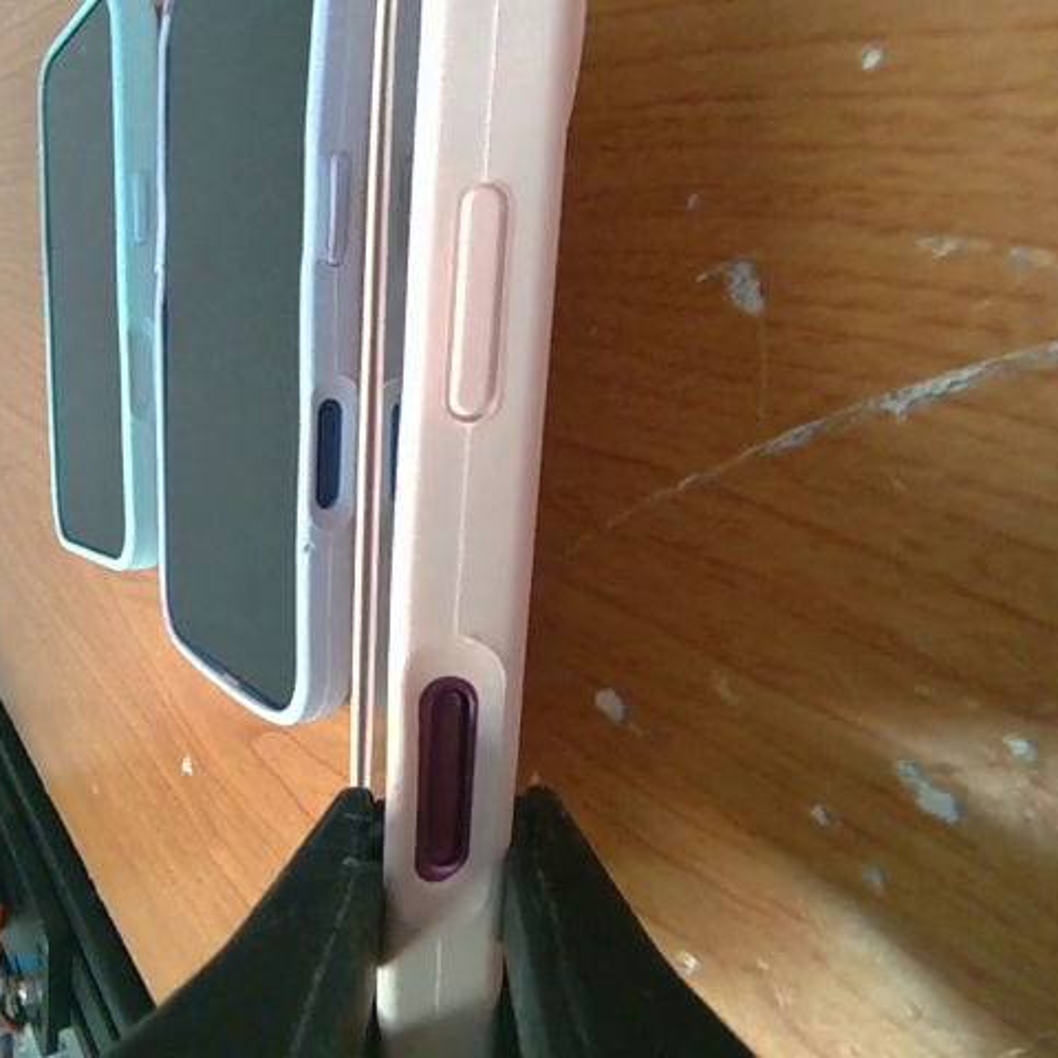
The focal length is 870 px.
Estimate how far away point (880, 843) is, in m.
0.09
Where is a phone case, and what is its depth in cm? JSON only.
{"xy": [499, 60], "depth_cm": 6.4}
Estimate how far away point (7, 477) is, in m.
0.39
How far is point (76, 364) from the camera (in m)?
0.25
